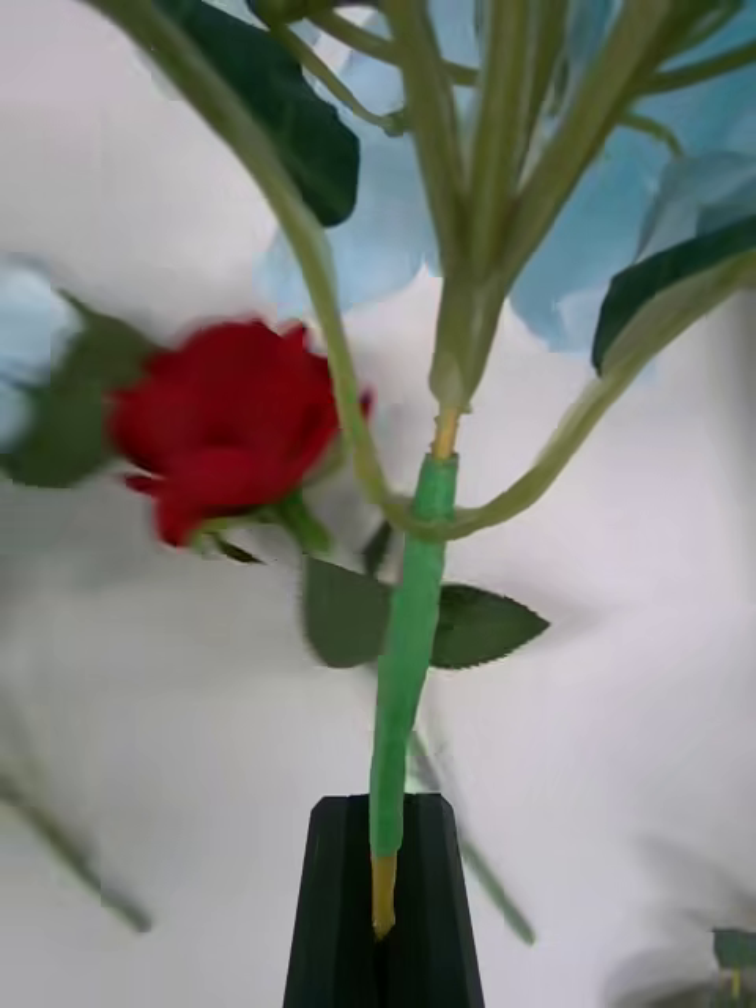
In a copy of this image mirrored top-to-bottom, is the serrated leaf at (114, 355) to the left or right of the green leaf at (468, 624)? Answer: left
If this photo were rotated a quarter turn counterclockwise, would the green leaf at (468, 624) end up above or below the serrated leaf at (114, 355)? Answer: above
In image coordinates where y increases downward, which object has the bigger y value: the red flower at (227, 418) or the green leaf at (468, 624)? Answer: the green leaf
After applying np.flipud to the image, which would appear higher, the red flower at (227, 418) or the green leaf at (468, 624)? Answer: the green leaf
